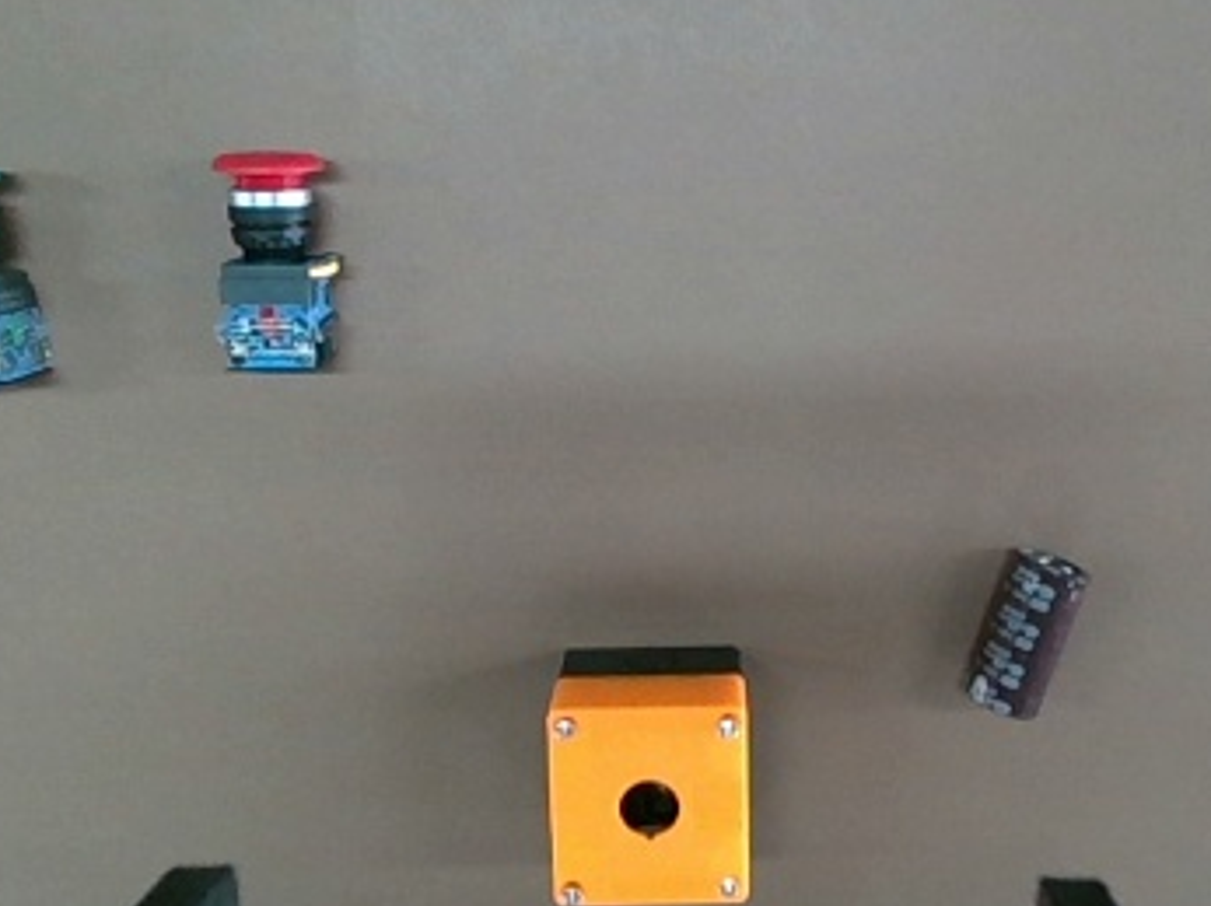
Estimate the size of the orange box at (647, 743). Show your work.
Actual size ≈ 9.5 cm
Edge pixels: (647, 648), (647, 904)
Size in the image = 904 − 648 = 256 px
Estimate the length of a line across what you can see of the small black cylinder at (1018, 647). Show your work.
Actual size ≈ 6.6 cm
Edge pixels: (995, 711), (1052, 554)
Size in the image = √((1052 − 995)² + (711 − 554)²) = 167 px
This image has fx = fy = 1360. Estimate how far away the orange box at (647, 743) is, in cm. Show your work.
Distance from the camera = focal length × actual size ÷ size in the image = 1360 × 9.5 ÷ 256 = 50.5 cm
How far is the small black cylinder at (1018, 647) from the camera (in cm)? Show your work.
Distance from the camera = focal length × actual size ÷ size in the image = 1360 × 6.6 ÷ 167 = 53.7 cm
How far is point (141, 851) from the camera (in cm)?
55.8
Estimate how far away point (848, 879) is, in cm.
57.1
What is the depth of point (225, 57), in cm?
49.5
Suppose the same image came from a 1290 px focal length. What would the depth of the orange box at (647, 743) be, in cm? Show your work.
Distance from the camera = focal length × actual size ÷ size in the image = 1290 × 9.5 ÷ 256 = 47.9 cm
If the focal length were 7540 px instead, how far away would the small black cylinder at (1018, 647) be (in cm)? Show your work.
Distance from the camera = focal length × actual size ÷ size in the image = 7540 × 6.6 ÷ 167 = 298.0 cm
